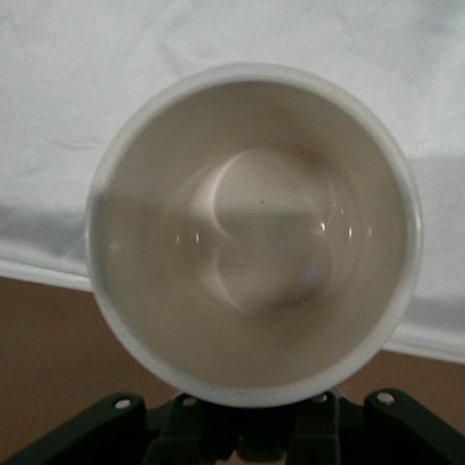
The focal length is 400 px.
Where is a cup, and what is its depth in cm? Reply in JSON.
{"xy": [252, 233], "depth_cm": 18.2}
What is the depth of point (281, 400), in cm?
10.9
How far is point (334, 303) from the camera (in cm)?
17.6
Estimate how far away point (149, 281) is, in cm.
13.8
